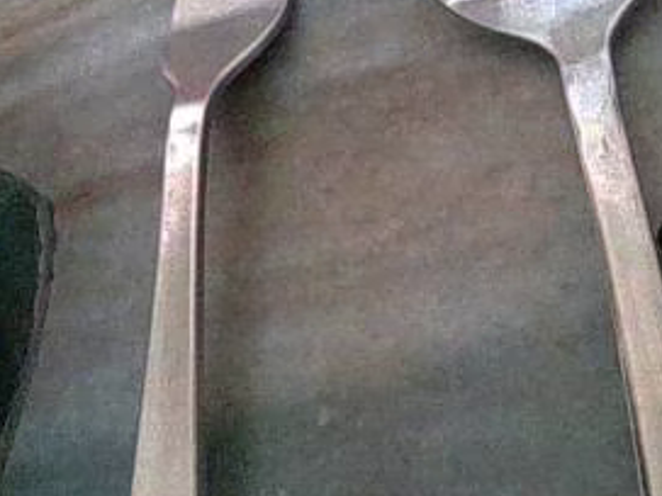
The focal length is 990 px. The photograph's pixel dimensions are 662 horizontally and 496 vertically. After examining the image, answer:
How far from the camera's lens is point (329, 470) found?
10.8 centimetres

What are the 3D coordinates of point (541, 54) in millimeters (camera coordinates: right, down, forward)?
(25, -23, 117)

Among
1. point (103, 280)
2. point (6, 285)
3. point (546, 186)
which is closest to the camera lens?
point (6, 285)

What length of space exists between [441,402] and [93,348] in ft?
0.17

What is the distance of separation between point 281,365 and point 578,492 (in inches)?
1.47

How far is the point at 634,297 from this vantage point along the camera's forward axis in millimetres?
97

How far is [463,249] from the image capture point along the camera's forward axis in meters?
0.11

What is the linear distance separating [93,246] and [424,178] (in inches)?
2.00

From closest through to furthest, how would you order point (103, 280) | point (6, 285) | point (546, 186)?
point (6, 285) < point (546, 186) < point (103, 280)

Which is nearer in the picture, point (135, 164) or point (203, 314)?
point (203, 314)

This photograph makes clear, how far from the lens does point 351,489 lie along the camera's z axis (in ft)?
0.35

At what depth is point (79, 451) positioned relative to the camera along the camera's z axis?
0.409 ft

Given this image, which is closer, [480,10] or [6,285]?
[6,285]

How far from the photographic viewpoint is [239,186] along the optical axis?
0.13 meters

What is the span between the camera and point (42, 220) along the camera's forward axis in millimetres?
100

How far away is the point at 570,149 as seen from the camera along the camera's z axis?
0.361 feet

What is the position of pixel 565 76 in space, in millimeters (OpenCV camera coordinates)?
(26, -19, 111)

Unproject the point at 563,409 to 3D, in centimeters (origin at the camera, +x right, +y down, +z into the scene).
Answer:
(2.2, 1.6, 9.9)

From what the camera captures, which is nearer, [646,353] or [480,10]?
[646,353]

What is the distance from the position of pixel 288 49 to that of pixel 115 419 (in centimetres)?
5.6

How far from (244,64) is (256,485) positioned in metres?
0.06

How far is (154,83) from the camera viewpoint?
0.15m
